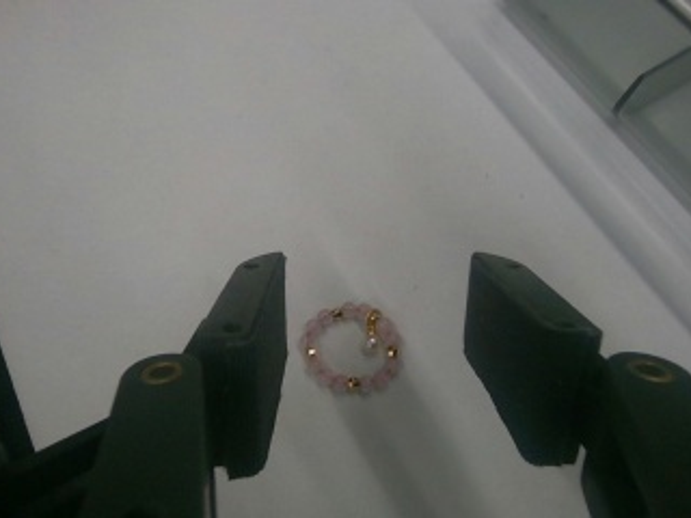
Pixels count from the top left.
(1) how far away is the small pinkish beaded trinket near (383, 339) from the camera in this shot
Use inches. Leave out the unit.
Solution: 5.3
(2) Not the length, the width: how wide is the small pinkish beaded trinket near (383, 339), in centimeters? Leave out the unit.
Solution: 2.8
